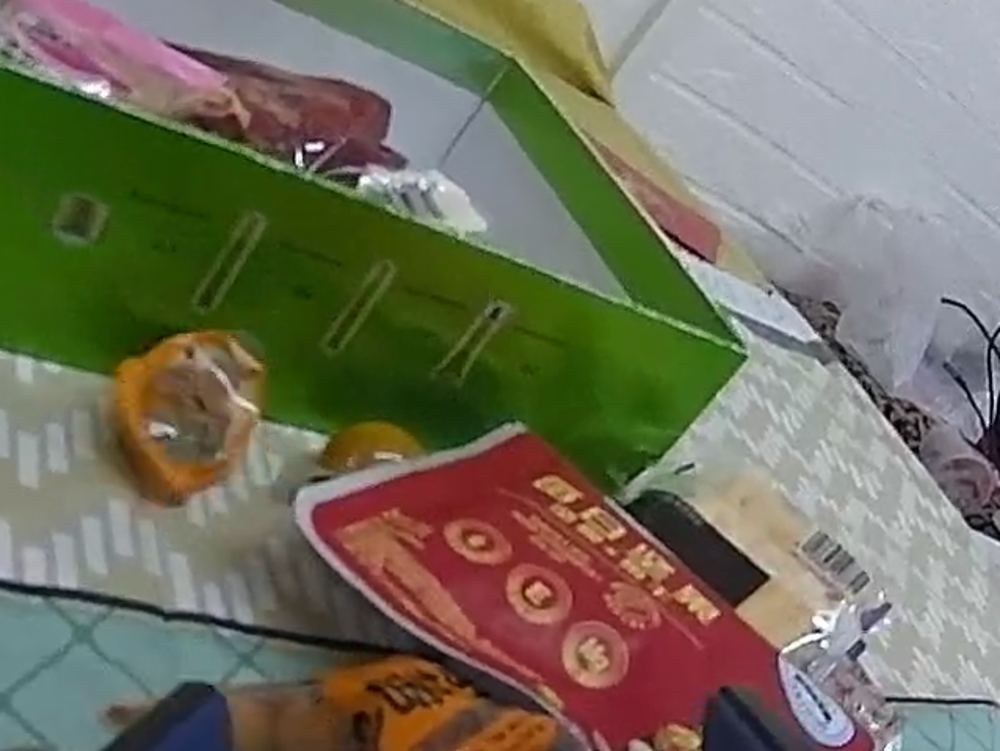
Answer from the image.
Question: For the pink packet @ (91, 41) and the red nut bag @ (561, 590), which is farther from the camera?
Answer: The pink packet sits farther back.

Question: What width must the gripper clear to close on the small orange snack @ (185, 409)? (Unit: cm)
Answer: Approximately 3.8 centimetres.

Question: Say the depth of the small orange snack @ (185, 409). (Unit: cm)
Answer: Estimated at 25.4 centimetres.

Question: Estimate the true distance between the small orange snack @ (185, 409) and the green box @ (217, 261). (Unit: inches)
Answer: About 1.4 inches, straight-line.

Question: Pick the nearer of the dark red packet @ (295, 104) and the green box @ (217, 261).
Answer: Looks like the green box.

